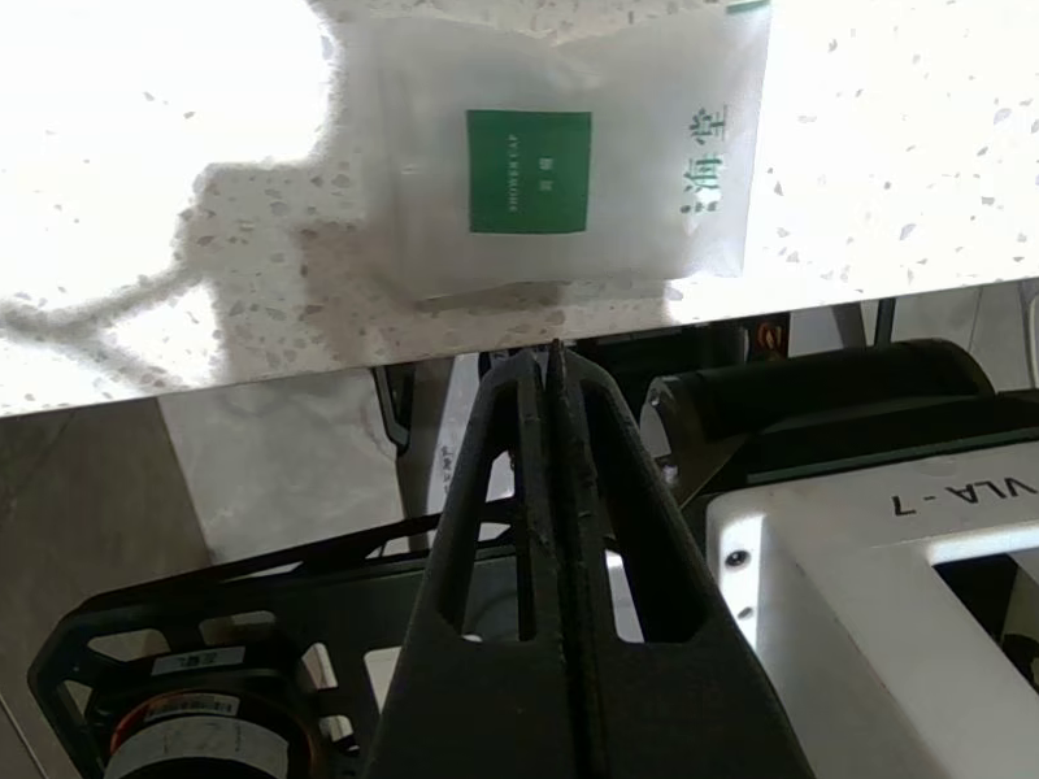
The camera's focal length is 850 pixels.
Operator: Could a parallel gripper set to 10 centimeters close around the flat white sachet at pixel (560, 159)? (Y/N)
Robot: Y
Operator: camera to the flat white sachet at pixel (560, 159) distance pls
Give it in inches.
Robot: I'd estimate 7.6 inches.
